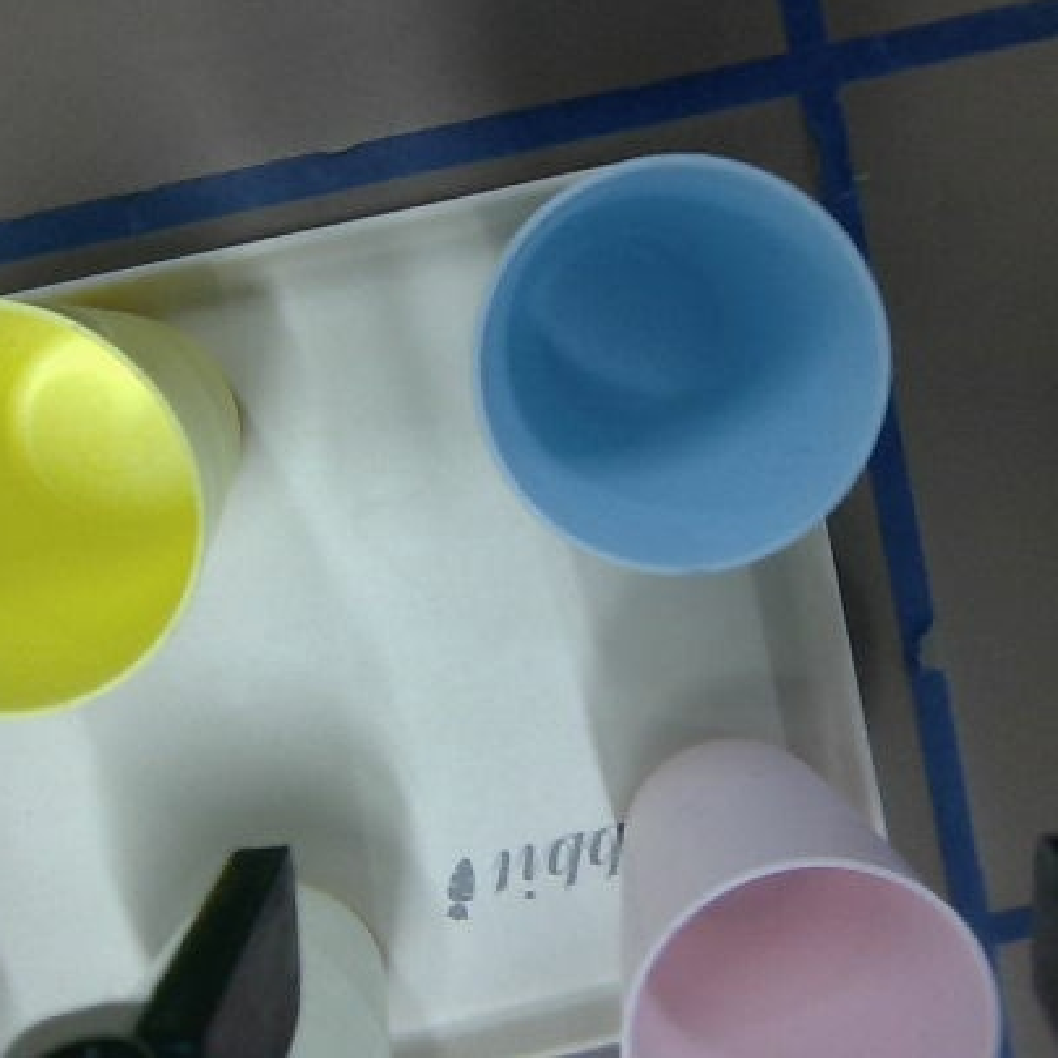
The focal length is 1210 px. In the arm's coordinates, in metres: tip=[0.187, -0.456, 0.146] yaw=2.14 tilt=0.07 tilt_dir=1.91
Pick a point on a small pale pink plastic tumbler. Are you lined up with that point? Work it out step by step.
Small pale pink plastic tumbler: pixel (879, 967)
Where the gripper would land: (577, 585)
Error right in the picture ≈ 0.064 m
Error up in the picture ≈ -0.079 m
Picture right, in the arm's axes = (cos(yaw), sin(yaw)) = (cos(2.14), sin(2.14)) = (-0.539, 0.842)
Picture up, in the arm's axes = (-sin(yaw), cos(yaw)) = (-0.842, -0.539)
Move = error right × picture right + error up × picture up = 0.064 × (-0.539, 0.842) + (-0.079) × (-0.842, -0.539) = (0.032, 0.096) m
Target = tip + move = (0.187, -0.456) + (0.032, 0.096) = (0.219, -0.360) m
Length of the move = √(0.032² + 0.096²) = 0.101 m
Lined up (within 0.02 m)? 0.101 ≥ 0.02, so no
